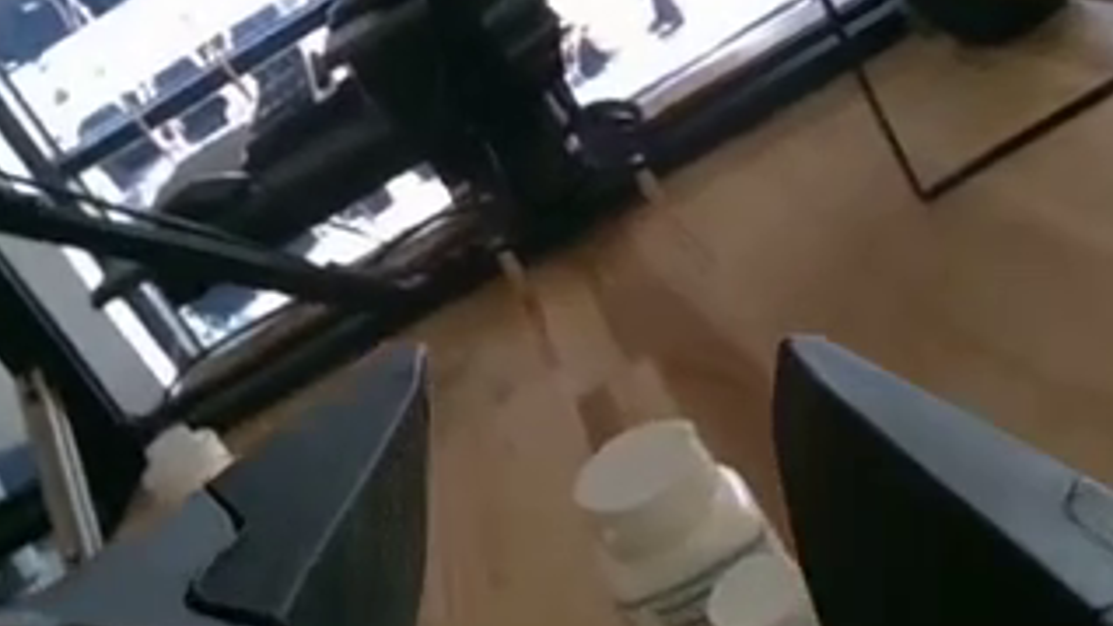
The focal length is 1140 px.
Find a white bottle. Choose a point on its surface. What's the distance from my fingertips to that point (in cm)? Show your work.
Where the fingertips would meet: at (619, 387), depth: about 10.9 cm
White bottle: at (673, 508), depth: about 31.3 cm
Forward = object depth - fingertip depth = 31.3 - 10.9 = 20.4 cm
Right of the fingertips: about 3.5 cm
Down from the fingertips: about 6.8 cm
Distance = sqrt(forward^2 + right^2 + down^2) = sqrt(20.4^2 + 3.5^2 + 6.8^2) = 21.8 cm
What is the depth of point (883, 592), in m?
0.08
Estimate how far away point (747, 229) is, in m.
0.63
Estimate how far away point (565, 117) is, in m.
0.77
